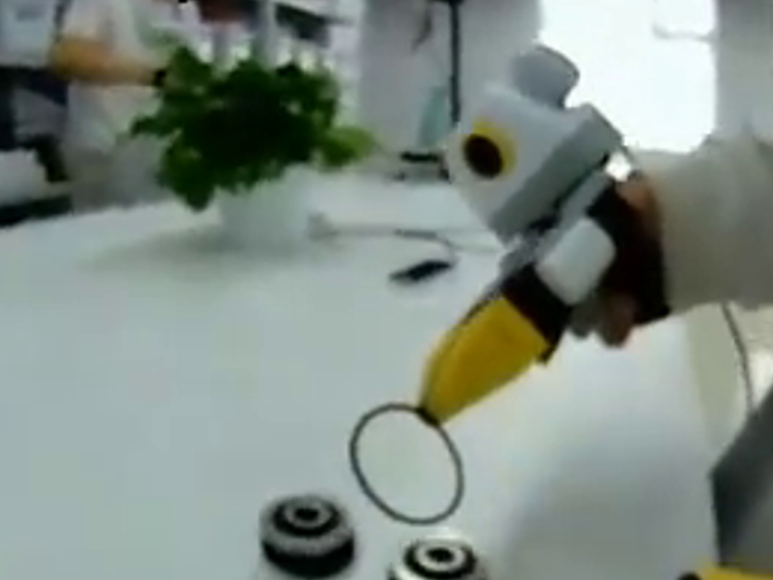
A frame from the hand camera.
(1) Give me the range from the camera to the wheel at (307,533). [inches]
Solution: It's about 10.2 in away.
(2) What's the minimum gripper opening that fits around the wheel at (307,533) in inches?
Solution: Probably around 1.6 in.
